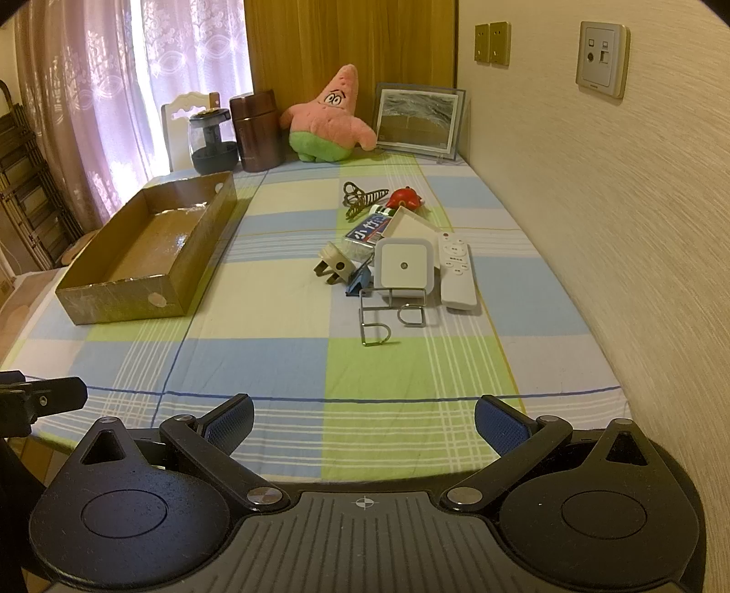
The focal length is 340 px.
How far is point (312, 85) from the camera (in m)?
0.691
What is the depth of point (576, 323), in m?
0.340
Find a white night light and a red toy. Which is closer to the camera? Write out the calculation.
White night light: pixel (404, 267), depth ≈ 36.5 cm
Red toy: pixel (405, 197), depth ≈ 49.5 cm
Depths: 36.5 < 49.5
Closer: white night light
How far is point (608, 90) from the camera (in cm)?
21.8
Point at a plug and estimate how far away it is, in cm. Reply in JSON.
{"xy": [333, 267], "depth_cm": 38.2}
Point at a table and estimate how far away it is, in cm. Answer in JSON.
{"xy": [256, 365], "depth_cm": 32.4}
